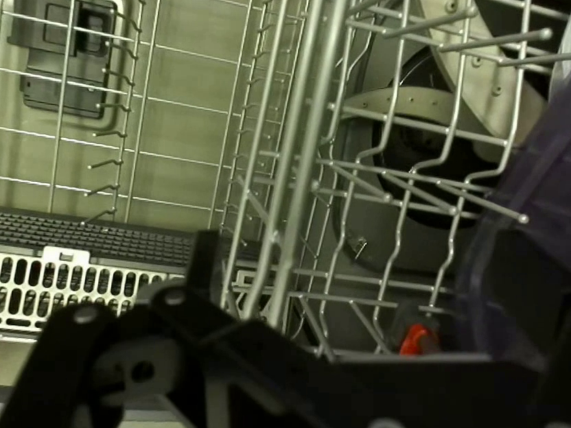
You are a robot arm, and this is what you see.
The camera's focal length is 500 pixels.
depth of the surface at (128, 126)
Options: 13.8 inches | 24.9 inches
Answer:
24.9 inches
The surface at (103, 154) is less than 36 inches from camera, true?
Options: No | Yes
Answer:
Yes
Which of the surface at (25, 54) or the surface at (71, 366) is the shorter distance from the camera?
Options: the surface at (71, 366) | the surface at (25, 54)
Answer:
the surface at (71, 366)
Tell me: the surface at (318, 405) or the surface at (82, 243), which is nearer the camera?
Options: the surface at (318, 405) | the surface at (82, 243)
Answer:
the surface at (318, 405)
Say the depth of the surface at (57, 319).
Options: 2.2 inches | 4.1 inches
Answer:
4.1 inches
